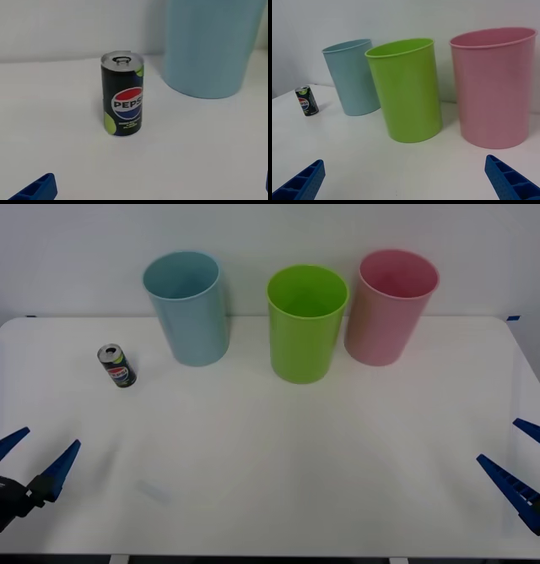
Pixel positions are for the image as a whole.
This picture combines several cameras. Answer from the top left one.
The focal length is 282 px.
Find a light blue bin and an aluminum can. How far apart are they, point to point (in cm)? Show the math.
Light blue bin: at (216, 21), depth ≈ 39.5 cm
Aluminum can: at (122, 93), depth ≈ 33.7 cm
Difference in the image plane ≈ 16.0 cm
Depth difference = 39.5 - 33.7 = 5.8 cm
Total distance = √(difference in the image plane² + depth difference²) = √(16.0² + 5.8²) = 17.0 cm
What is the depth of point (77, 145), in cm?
35.8
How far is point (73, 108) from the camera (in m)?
0.43
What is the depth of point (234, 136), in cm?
39.2
